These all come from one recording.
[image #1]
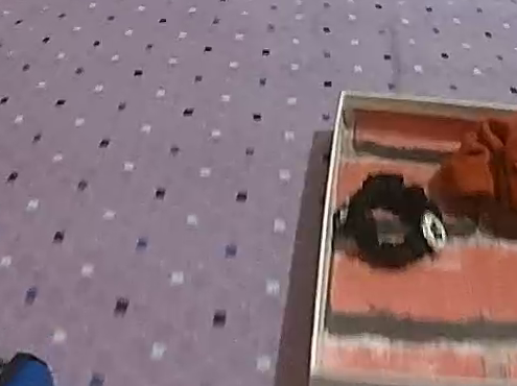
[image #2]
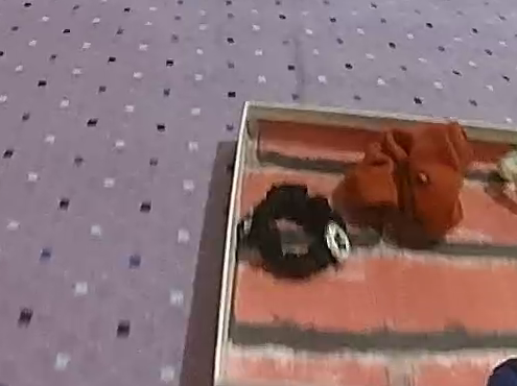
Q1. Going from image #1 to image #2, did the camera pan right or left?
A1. Right.

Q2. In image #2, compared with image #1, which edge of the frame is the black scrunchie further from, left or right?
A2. Right.

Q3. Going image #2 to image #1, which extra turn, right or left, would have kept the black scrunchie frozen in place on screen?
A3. Right.

